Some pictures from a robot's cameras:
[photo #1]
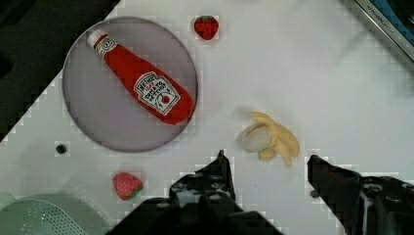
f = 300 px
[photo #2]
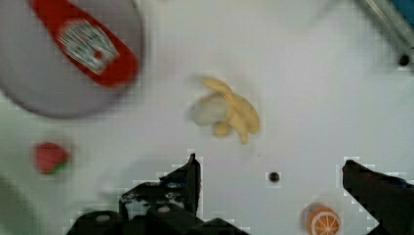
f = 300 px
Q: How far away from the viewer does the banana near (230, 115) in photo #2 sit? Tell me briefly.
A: Roughly 48.9 centimetres.
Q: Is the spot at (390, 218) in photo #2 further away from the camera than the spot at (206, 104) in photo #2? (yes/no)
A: no
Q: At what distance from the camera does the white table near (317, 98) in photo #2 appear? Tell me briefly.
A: Looks like 48.5 centimetres.
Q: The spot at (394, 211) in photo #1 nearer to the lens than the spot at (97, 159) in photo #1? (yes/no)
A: yes
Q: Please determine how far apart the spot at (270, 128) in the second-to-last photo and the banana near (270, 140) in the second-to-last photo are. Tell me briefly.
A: I get 2.2 centimetres.
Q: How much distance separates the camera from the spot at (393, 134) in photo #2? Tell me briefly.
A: About 47.2 centimetres from the camera.
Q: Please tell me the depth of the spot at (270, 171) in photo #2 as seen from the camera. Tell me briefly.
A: 47.1 centimetres.
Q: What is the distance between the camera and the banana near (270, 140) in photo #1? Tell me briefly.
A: Roughly 55.7 centimetres from the viewpoint.
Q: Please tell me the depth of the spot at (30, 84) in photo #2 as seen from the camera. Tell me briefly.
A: I'd say 48.2 centimetres.
